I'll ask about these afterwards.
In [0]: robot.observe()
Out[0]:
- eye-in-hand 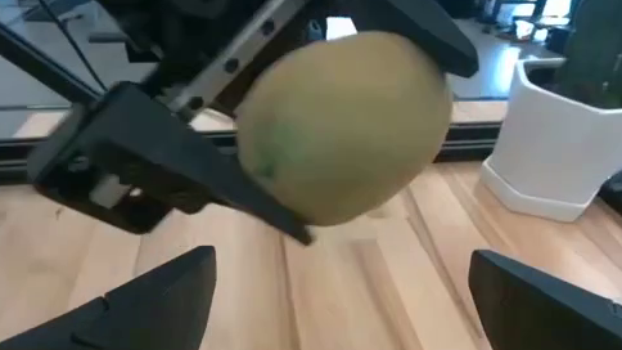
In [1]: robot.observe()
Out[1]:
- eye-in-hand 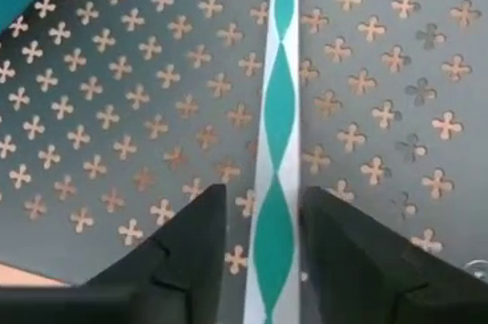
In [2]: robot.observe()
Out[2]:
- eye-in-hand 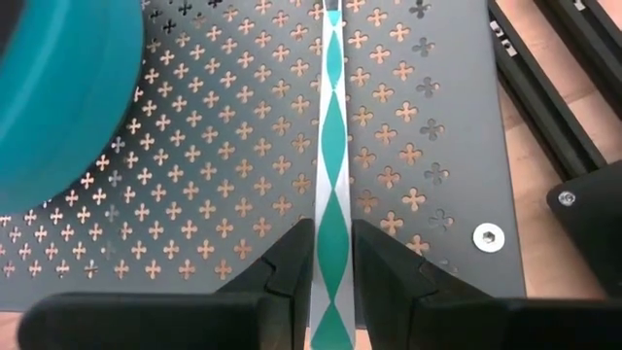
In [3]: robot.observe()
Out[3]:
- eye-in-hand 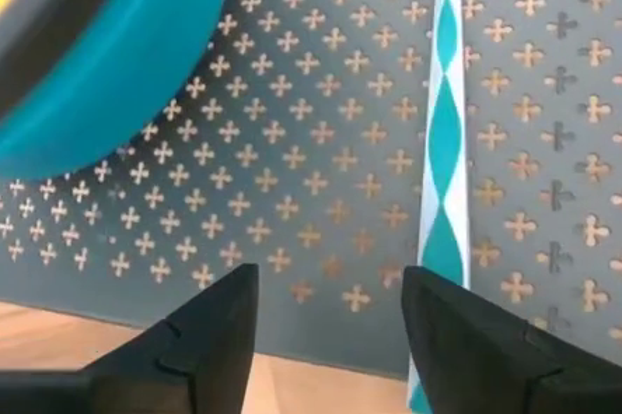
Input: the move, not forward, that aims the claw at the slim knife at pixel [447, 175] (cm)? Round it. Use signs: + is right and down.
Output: [3, -2]
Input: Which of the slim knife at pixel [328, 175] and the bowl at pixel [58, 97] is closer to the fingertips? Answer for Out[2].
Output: slim knife
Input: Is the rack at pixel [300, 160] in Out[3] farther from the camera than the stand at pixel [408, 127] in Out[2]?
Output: yes
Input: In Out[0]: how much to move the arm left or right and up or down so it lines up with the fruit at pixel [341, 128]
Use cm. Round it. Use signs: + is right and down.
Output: [0, -3]
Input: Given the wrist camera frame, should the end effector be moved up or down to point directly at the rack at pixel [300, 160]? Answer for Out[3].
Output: up
